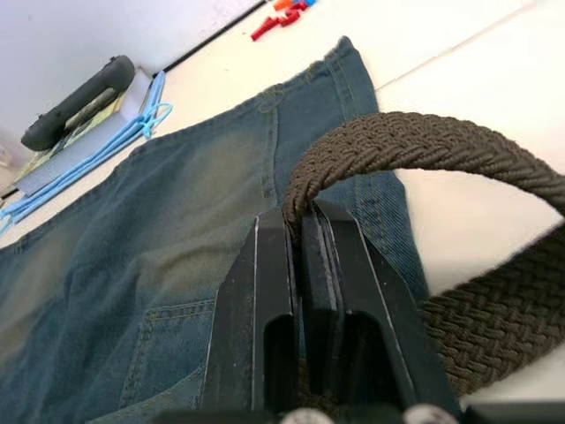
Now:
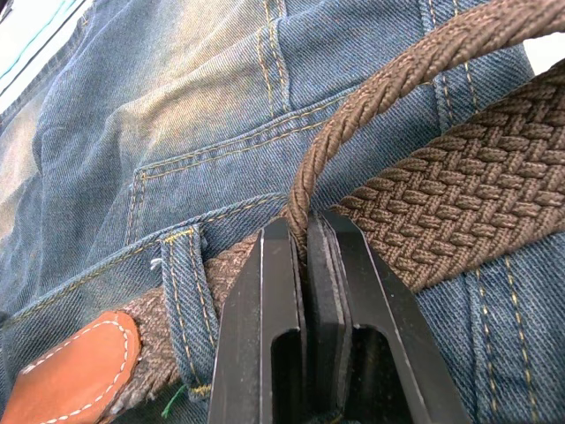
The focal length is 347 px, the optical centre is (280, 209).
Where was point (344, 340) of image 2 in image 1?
on the gripper
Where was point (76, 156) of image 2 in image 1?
[99, 293]
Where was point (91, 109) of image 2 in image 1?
[117, 251]
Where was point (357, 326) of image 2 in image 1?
on the gripper
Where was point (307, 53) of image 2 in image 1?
hidden
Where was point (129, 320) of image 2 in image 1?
out of view
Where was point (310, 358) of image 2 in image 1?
on the gripper
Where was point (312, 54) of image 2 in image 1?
hidden
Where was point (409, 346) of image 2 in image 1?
on the gripper
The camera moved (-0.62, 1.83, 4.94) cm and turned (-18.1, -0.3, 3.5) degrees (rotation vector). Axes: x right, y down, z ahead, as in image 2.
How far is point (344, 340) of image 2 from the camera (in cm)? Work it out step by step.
In image 1: it moves with the camera, so can't triangulate
Depth by eye ≈ 6.1 cm
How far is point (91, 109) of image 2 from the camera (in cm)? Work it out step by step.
In image 1: (117, 251)
Lens distortion: small
With the camera's turn undone = (117, 251) rotated by (18.1, 0.3, -3.5) degrees = (118, 150)
Parallax in y = 150 − 109 = 41 px
Pixels from centre = 150 − 209 = -59 px
Depth = (focal length × move down − pixels from centre × move ahead) / parallax = (347 × 1.83 − (-59) × 4.94) / 41 = (635.01 − (-291.46)) / 41 = 926.47 / 41 = 22.6 cm
